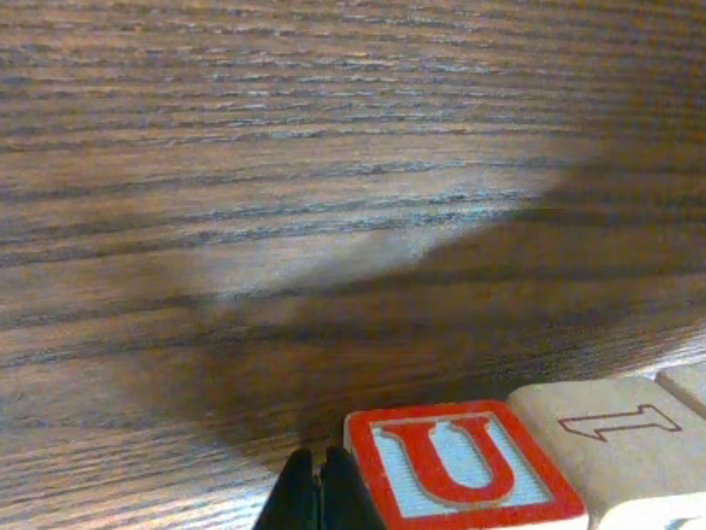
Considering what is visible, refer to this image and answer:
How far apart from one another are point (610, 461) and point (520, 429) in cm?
1.4

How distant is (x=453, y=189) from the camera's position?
0.096m

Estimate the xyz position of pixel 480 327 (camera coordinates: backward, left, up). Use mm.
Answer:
(-109, -24, -12)

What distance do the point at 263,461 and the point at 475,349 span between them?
4.5cm

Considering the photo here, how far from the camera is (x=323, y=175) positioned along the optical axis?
8.6cm

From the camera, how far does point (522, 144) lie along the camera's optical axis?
100 mm

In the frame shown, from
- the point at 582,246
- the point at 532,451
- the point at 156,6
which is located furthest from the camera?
the point at 582,246

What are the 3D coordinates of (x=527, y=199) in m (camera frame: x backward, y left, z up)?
(-0.104, -0.032, 0.012)

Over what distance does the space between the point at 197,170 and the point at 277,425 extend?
1.79 inches

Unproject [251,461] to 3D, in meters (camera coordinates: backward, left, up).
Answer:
(-0.095, 0.018, -0.034)

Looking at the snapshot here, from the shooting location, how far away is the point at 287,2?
0.076 metres

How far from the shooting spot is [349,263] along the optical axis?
3.61 inches

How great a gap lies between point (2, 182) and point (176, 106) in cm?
2.4

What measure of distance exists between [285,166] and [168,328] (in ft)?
0.097

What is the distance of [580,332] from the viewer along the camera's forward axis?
0.122 metres

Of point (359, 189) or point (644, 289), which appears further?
point (644, 289)

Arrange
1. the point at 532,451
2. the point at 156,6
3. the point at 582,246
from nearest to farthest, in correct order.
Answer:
the point at 156,6 < the point at 532,451 < the point at 582,246

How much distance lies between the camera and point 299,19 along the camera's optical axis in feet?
0.254

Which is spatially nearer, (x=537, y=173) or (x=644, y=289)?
(x=537, y=173)

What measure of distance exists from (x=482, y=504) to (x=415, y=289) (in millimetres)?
37

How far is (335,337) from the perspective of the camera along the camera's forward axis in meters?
0.095

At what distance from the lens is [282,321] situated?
9.0 centimetres

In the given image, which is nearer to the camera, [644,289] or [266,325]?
[266,325]
